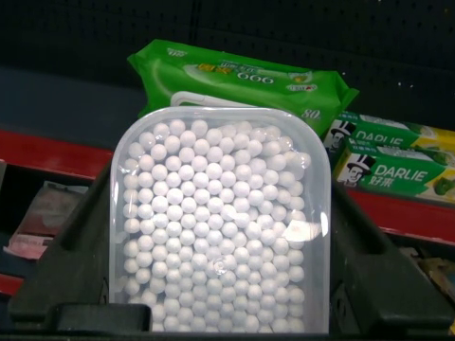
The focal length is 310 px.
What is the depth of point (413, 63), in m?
0.534
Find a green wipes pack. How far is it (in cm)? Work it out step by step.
Position in the image: (193, 76)
Edges: (141, 77), (350, 100)
Apparent size = sqrt((350 - 141)^2 + (100 - 77)^2) = 210 px
True size: about 19.4 cm
Depth = focal length * true size / apparent size = 310 * 19.4 / 210 = 28.6 cm
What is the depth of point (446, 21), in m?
0.492
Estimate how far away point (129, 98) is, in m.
0.439
